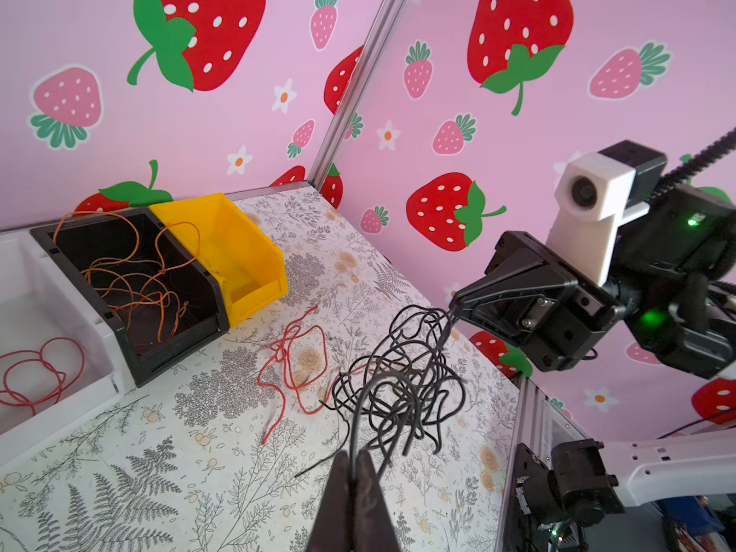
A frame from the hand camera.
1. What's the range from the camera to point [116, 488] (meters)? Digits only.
0.271
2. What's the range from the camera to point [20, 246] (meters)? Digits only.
0.291
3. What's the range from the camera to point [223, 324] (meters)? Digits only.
0.394
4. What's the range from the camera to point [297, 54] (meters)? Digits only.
0.576
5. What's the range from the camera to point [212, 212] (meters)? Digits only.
0.496
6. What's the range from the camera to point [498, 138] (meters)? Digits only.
0.655
